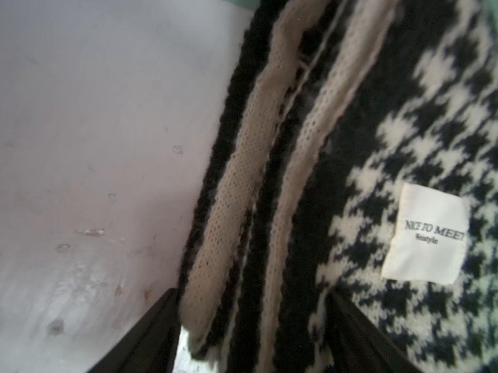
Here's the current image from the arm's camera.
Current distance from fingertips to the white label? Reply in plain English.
Straight-line range from the fingertips to the white label: 3.3 inches.
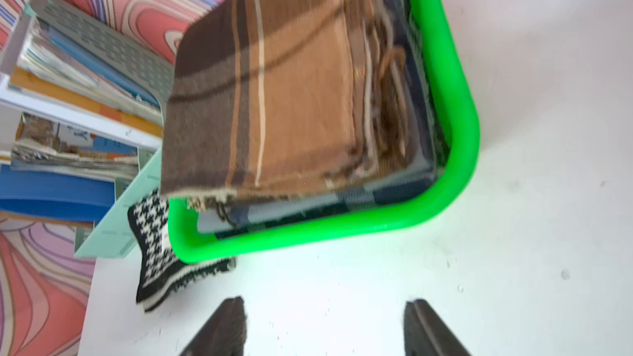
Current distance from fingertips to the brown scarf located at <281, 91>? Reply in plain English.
Straight-line range from the fingertips to the brown scarf located at <281, 91>: 7.0 inches.
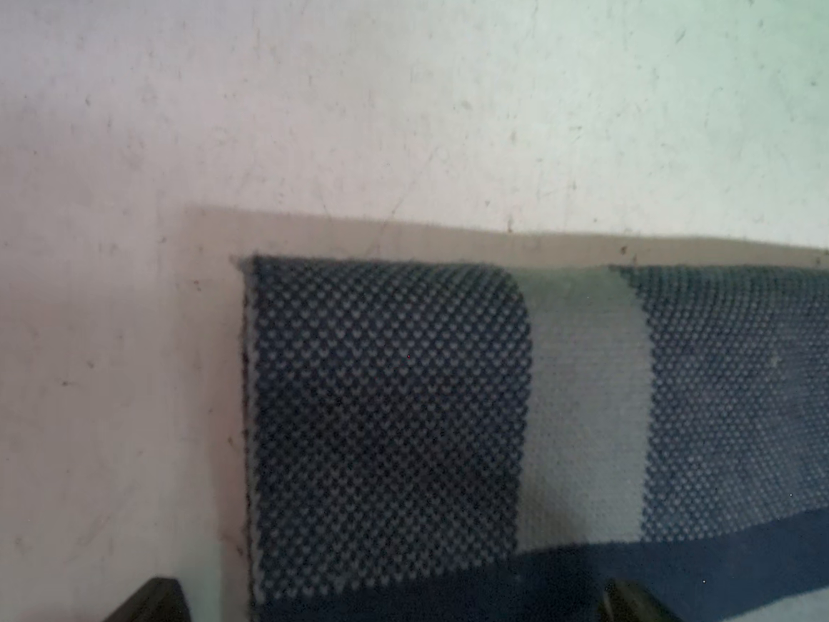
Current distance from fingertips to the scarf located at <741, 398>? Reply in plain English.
Straight-line range from the fingertips to the scarf located at <741, 398>: 3.5 inches.
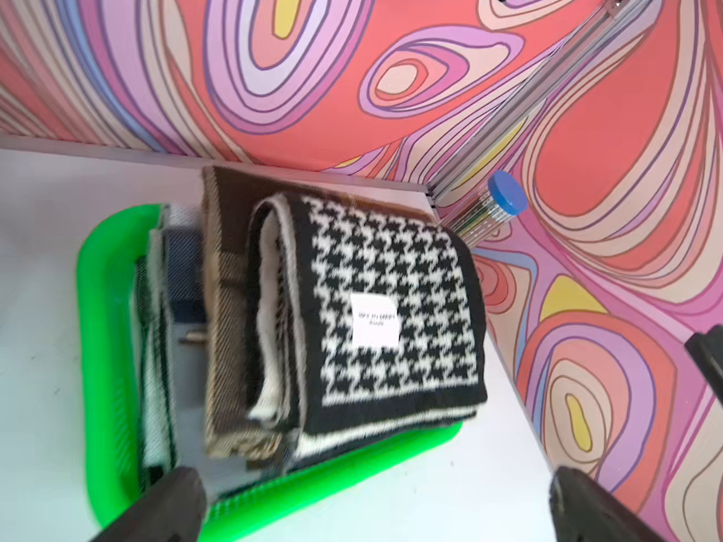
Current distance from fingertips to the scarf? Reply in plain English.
Straight-line range from the fingertips to the scarf: 8.6 inches.
